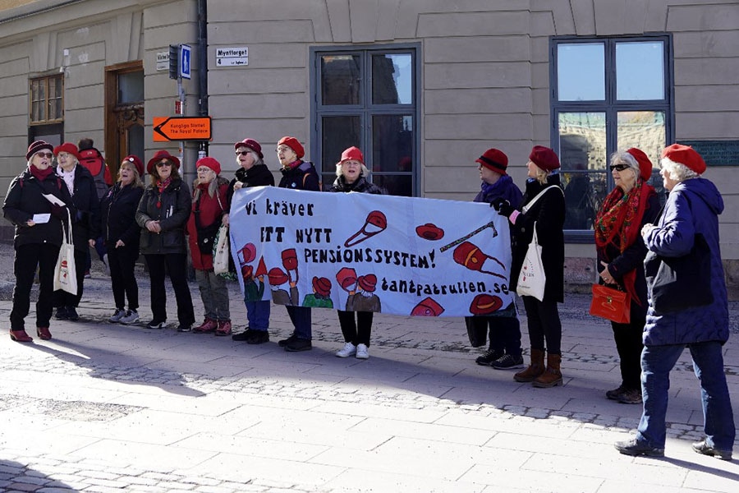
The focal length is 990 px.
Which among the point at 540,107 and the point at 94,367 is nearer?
the point at 94,367

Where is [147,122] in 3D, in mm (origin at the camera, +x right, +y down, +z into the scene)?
(-3550, -1975, 15875)

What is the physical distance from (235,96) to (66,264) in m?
5.42

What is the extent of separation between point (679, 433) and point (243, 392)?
10.2 feet

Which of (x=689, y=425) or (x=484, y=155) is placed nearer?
(x=689, y=425)

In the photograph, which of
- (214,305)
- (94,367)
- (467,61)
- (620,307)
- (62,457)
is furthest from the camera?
(467,61)

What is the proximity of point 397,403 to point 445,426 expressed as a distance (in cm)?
73

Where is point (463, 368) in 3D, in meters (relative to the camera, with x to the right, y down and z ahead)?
(0.81, 1.04, 8.51)

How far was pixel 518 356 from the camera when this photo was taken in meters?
8.51

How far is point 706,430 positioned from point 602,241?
5.92 ft

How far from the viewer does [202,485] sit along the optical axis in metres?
5.13

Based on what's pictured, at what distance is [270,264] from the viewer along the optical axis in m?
9.35

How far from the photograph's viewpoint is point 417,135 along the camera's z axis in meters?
14.2

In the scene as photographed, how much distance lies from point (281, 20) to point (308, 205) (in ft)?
19.8

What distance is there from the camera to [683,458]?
5.73 metres

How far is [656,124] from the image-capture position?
13750mm

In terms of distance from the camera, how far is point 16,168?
19.5 metres

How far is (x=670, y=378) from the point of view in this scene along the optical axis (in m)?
8.16

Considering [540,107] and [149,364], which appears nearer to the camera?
[149,364]

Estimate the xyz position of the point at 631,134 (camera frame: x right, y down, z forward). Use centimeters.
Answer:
(364, -156, 1384)

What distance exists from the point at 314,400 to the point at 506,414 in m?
1.38

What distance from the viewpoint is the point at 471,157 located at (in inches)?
543

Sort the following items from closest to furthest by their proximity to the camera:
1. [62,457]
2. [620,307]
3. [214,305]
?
[62,457]
[620,307]
[214,305]
